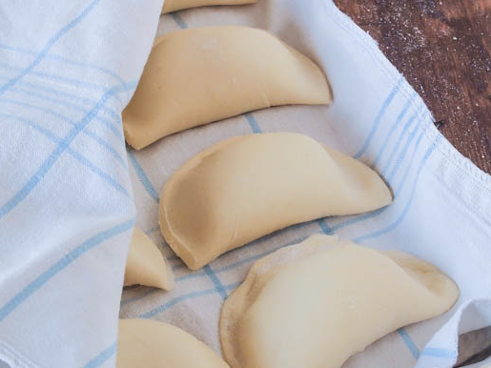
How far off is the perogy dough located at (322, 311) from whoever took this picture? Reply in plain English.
The perogy dough located at (322, 311) sits about 50.2 centimeters away.

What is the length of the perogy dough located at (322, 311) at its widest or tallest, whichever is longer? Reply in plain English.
9.7 centimeters.

